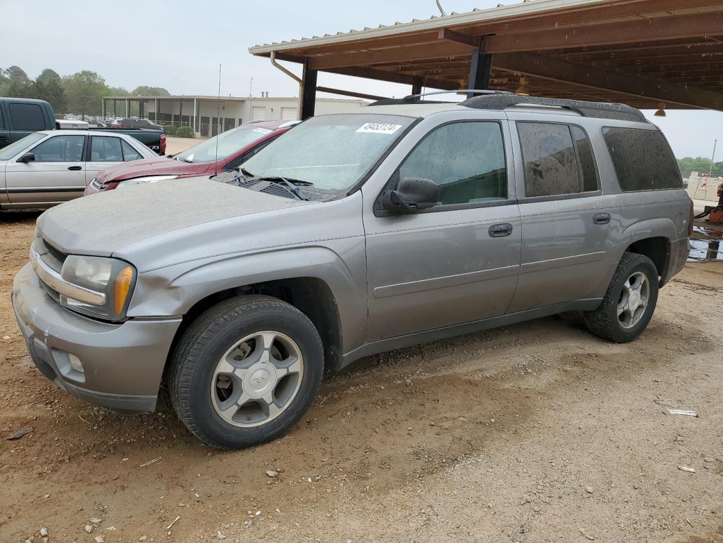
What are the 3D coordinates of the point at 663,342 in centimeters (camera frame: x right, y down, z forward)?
(271, 64, 528)

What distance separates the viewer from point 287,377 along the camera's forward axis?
10.5ft

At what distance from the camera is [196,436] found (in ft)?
9.91

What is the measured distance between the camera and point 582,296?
15.2ft

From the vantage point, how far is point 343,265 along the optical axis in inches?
125

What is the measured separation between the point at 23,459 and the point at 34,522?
1.72 feet

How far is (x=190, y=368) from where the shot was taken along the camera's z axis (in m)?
2.76

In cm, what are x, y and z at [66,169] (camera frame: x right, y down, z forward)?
(-476, -165, 951)

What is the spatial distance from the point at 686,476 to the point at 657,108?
1506 centimetres

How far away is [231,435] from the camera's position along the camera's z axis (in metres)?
2.97

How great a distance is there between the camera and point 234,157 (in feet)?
24.8

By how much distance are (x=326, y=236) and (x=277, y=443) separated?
1144mm

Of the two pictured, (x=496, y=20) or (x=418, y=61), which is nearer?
(x=496, y=20)

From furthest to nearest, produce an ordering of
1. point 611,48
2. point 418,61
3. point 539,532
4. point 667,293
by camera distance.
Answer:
1. point 418,61
2. point 611,48
3. point 667,293
4. point 539,532

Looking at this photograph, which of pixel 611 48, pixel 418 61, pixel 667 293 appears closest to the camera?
pixel 667 293

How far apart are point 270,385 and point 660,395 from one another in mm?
2798

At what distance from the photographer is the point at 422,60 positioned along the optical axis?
36.7 feet

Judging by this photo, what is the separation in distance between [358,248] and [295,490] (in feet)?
4.21

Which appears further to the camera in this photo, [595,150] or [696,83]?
[696,83]

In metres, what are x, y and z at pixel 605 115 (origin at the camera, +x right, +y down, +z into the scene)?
(1.96, -1.25, 4.72)

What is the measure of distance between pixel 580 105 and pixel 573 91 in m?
11.3

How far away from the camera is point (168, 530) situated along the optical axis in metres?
2.48

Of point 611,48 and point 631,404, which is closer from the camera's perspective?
point 631,404
